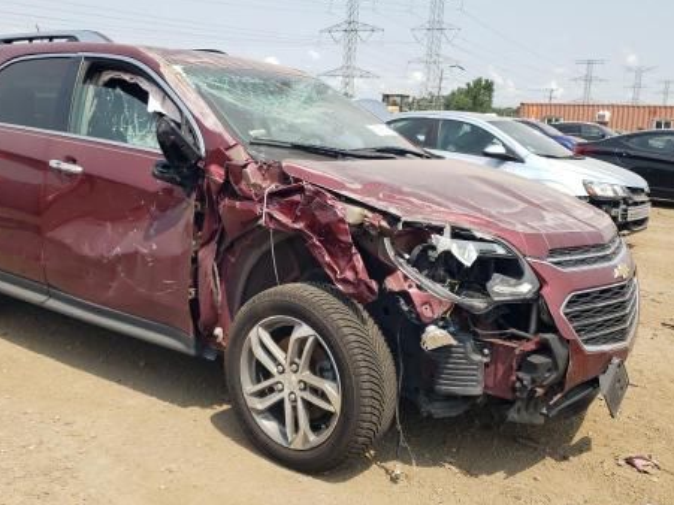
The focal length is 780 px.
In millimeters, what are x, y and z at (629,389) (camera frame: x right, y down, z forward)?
(1756, 821, 4792)

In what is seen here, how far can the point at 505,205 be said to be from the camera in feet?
11.8

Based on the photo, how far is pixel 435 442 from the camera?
387cm

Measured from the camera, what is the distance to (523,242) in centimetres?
327

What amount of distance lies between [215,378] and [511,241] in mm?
2050

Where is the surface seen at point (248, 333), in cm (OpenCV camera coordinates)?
(-40, 36, 350)

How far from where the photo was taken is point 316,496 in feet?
10.7

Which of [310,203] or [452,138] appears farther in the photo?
[452,138]

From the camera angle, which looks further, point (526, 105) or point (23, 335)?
point (526, 105)

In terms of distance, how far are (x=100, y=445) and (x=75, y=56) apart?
2221mm

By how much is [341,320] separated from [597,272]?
1.17 metres

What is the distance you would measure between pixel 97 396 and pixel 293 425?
1297 mm

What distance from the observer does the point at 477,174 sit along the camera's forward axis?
416 cm

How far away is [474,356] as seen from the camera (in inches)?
126

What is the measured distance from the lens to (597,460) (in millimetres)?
3840

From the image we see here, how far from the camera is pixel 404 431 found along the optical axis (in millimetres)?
3990

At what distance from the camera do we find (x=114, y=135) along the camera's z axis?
13.5 ft

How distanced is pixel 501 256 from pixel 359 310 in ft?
2.04

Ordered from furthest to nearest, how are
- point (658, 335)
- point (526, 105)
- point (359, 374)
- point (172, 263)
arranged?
point (526, 105) > point (658, 335) > point (172, 263) > point (359, 374)

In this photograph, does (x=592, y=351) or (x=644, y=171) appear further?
(x=644, y=171)

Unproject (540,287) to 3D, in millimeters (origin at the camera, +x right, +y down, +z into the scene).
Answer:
(825, 143, 3231)

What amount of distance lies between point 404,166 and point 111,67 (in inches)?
67.4

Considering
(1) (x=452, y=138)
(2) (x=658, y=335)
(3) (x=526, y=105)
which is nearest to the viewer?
(2) (x=658, y=335)
